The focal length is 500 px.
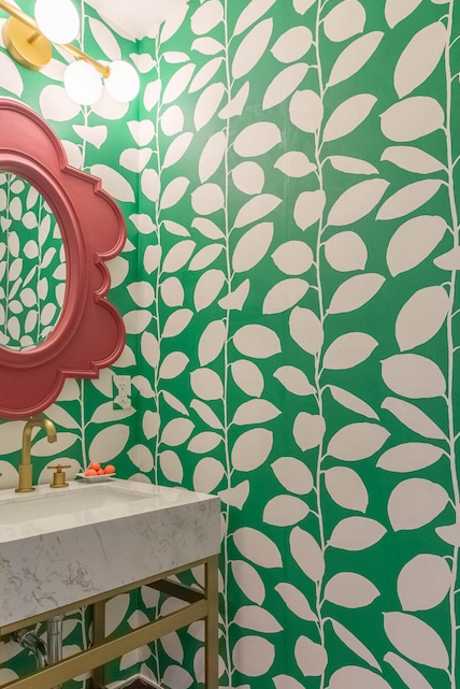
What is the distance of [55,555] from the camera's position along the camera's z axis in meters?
1.02

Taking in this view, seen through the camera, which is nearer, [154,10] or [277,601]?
[277,601]

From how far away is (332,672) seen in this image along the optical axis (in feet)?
3.97

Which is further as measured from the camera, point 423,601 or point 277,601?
point 277,601

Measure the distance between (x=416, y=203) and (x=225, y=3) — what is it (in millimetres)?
1016

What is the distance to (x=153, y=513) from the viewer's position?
47.5 inches

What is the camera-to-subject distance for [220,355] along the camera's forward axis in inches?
62.8

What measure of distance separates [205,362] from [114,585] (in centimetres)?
74

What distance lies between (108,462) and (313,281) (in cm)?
98

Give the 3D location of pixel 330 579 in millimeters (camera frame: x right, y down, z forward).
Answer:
(263, 615, 1241)

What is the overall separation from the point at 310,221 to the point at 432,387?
566mm

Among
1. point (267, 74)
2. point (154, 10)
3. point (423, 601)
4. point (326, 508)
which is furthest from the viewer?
point (154, 10)

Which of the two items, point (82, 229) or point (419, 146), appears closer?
point (419, 146)

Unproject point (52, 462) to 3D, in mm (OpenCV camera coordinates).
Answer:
(-570, 387, 1632)

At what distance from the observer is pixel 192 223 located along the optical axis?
1.74 m

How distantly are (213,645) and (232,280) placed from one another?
105 centimetres

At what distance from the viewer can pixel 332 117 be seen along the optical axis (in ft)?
4.49

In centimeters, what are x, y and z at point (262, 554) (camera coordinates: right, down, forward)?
(10, 61, 140)

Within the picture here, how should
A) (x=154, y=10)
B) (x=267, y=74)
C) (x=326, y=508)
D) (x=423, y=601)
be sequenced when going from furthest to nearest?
(x=154, y=10) > (x=267, y=74) > (x=326, y=508) > (x=423, y=601)

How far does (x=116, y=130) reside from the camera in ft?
6.31

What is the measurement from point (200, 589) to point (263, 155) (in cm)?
134

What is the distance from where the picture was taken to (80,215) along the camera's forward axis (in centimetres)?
177

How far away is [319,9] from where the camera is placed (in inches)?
56.3
